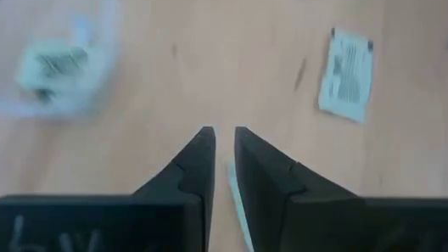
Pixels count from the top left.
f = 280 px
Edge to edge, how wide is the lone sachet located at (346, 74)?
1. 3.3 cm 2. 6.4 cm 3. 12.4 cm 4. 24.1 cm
1.
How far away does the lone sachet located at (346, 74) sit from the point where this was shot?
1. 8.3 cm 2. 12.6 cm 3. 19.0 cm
3.
